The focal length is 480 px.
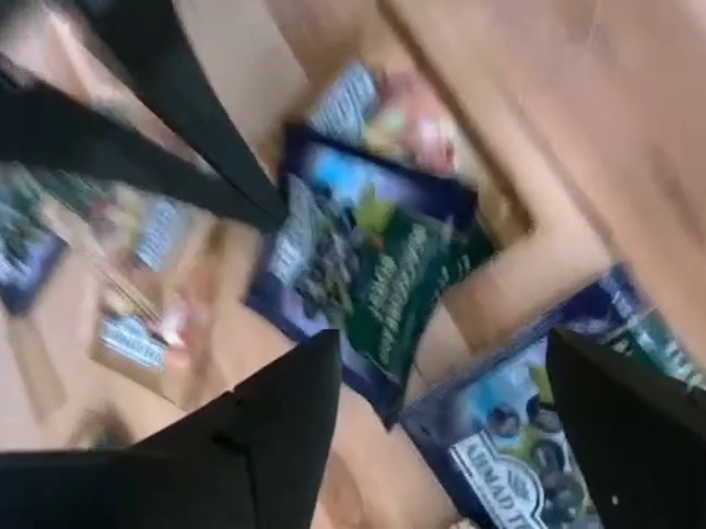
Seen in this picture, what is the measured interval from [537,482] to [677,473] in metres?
0.06

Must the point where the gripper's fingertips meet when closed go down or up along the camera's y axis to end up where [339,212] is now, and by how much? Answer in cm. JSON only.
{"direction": "up", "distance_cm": 3.4}

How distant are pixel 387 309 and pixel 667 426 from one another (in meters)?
0.08

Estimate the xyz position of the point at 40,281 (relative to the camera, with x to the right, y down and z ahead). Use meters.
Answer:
(-0.141, 0.008, 0.233)

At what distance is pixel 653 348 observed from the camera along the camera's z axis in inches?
4.01

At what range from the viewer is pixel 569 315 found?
0.365 ft

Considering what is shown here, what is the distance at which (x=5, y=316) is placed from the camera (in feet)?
0.83

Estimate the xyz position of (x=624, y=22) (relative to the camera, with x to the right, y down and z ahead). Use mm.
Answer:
(63, -56, 103)

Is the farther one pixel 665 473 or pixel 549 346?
pixel 549 346

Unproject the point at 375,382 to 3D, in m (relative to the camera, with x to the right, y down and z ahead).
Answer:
(0.007, 0.035, 0.139)

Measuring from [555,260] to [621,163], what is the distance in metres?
0.03

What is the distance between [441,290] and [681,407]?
0.07 meters

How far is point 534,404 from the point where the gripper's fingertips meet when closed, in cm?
2.9

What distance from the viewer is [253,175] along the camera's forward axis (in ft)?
0.48

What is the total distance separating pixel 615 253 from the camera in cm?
10.7

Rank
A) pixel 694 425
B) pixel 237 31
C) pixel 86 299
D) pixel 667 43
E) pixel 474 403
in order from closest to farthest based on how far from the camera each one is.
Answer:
pixel 694 425
pixel 667 43
pixel 474 403
pixel 237 31
pixel 86 299

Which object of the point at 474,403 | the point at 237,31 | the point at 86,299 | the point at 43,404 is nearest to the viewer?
the point at 474,403

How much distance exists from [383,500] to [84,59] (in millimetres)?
204

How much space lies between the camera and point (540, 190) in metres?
0.12

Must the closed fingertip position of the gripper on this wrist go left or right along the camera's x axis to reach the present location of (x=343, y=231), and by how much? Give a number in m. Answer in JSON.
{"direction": "left", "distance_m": 0.026}

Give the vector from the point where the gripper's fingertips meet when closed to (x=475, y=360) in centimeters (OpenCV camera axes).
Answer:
(1.0, 0.8, 1.9)

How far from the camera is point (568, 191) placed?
0.11 metres

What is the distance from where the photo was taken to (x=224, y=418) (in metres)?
0.07

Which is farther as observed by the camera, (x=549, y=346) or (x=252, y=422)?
(x=549, y=346)

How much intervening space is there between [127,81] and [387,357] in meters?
0.10

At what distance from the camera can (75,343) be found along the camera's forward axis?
224 millimetres
